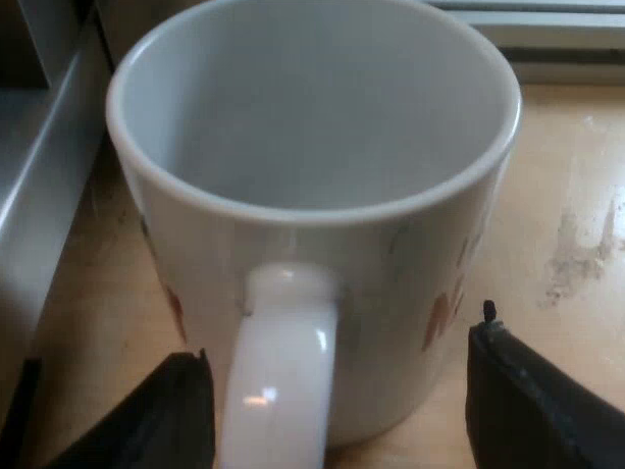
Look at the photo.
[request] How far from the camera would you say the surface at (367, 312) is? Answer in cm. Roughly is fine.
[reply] It's 12 centimeters away.
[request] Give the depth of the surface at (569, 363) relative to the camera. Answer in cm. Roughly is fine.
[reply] Roughly 19 centimeters.
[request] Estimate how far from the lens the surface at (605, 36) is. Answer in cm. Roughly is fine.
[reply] It's about 27 centimeters away.
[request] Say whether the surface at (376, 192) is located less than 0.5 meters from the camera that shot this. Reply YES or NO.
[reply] YES.
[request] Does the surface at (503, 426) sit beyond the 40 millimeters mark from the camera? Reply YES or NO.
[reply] YES.
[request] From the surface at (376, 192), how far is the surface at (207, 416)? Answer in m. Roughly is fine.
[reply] Somewhere around 0.10 meters.
